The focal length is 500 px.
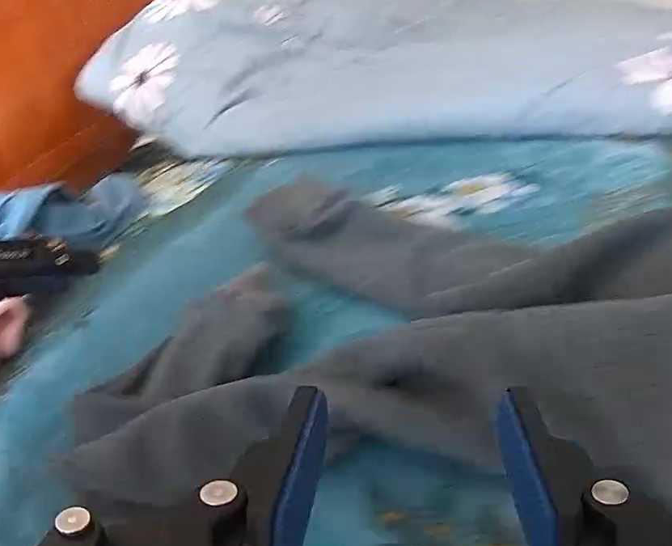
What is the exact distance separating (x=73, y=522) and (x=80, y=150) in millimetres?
924

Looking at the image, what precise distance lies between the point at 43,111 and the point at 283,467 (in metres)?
0.928

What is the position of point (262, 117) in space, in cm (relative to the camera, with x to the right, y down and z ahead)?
(-8.9, -18.0, 55.6)

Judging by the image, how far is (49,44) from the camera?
2.418ft

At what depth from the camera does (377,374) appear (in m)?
0.183

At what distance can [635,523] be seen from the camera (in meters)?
0.058

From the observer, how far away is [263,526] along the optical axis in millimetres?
71

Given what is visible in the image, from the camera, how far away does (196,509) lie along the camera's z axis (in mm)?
72

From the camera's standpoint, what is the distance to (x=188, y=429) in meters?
0.180

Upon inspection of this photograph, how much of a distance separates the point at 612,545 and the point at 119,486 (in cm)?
18.3

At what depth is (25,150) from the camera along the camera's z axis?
758mm

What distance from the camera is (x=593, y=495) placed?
0.066m

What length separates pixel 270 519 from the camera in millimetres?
72

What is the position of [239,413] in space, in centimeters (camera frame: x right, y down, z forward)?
(-3.7, 5.3, 18.1)

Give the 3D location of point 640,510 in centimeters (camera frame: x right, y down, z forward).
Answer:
(4.7, 3.8, 6.1)
